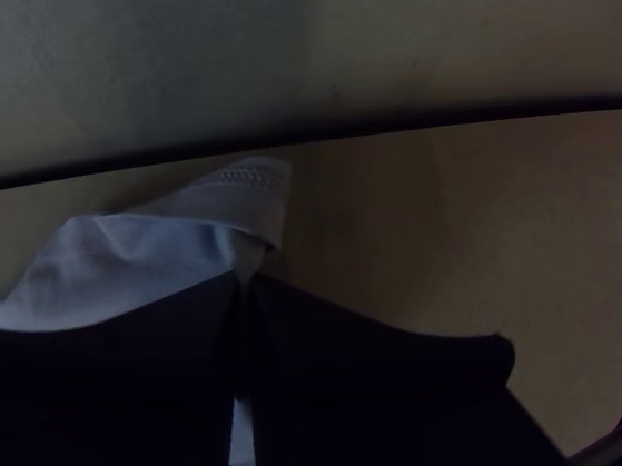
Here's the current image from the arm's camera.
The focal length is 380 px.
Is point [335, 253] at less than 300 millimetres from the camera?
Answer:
Yes.
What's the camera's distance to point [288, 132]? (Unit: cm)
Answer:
About 18.4 centimetres.
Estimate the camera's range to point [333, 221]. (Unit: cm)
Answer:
About 16.2 centimetres.
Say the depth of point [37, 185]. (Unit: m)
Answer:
About 0.187 metres.
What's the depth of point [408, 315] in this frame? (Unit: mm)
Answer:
About 151 millimetres.
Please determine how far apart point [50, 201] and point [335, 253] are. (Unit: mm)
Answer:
About 162 millimetres.
